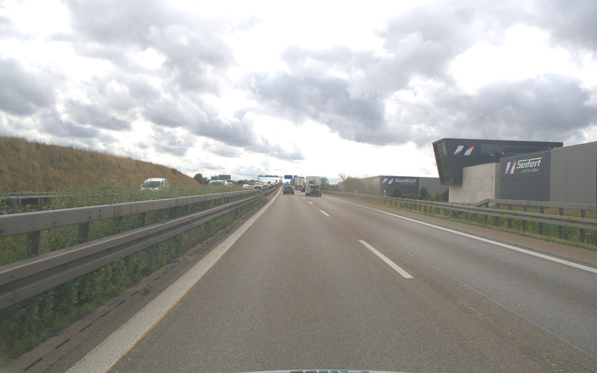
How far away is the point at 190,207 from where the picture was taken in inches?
549

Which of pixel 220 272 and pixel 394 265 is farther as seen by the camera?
pixel 394 265

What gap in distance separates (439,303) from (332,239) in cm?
810

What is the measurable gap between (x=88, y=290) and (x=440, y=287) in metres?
5.06

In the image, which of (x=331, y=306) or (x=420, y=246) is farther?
(x=420, y=246)

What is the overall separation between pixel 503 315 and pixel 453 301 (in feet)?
2.75

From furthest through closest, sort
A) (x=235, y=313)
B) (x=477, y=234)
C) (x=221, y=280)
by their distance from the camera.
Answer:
(x=477, y=234)
(x=221, y=280)
(x=235, y=313)

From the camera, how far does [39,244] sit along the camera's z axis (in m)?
5.43

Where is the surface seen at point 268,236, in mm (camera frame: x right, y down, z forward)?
(-1071, 1535, 15377)

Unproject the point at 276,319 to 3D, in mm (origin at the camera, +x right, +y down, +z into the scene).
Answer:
(-306, 1486, 5778)

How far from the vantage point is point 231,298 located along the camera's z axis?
6785mm

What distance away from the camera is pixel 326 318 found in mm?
5878

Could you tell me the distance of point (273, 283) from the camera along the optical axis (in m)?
7.92

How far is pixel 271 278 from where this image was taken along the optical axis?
842cm

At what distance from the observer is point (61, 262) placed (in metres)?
5.23

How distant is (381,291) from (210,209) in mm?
9369

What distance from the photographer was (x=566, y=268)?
390 inches

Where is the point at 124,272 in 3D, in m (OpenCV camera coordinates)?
(-2.55, 1.20, 7.16)

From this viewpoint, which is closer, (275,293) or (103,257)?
(103,257)

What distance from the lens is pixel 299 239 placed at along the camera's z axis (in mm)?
14504

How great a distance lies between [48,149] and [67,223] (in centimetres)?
6198

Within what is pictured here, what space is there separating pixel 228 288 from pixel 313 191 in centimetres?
6297

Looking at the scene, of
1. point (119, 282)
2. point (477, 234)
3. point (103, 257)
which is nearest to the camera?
point (103, 257)
